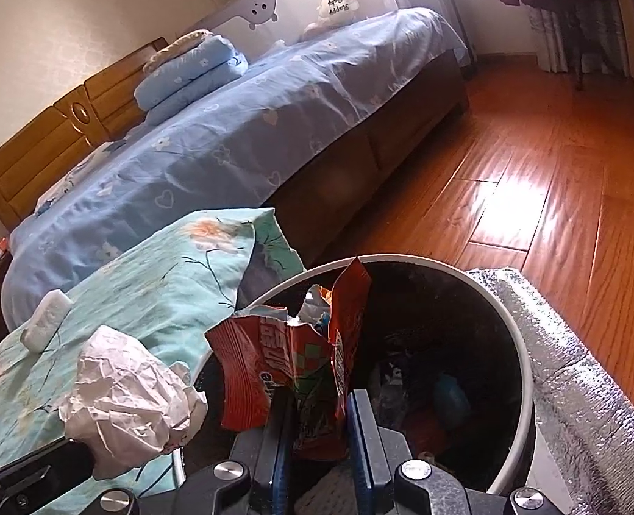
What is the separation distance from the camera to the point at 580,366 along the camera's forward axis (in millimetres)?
339

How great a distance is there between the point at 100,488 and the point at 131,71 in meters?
2.951

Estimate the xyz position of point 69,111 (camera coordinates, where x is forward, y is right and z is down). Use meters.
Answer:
(2.057, -1.691, -1.072)

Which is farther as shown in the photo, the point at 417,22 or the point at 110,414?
the point at 417,22

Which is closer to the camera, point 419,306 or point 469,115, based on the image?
point 419,306

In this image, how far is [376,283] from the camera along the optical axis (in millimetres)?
254

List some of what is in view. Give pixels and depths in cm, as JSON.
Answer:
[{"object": "red snack packet", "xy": [297, 365], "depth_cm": 10.5}, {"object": "trash bin", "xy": [522, 390], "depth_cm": 14.0}]

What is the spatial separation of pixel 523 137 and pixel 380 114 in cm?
57.8

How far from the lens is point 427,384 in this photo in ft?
0.869

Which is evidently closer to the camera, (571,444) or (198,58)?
(571,444)

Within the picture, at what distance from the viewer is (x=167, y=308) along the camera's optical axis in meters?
0.280

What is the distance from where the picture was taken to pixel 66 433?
115 mm

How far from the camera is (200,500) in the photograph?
0.062 metres

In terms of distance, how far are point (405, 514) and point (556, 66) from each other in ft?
7.525

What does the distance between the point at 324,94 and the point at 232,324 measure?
0.897 metres

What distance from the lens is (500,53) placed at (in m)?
1.915

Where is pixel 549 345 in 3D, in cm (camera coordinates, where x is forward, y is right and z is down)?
(38.0, 28.0, 9.8)

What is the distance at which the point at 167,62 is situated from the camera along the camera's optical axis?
1.554 m
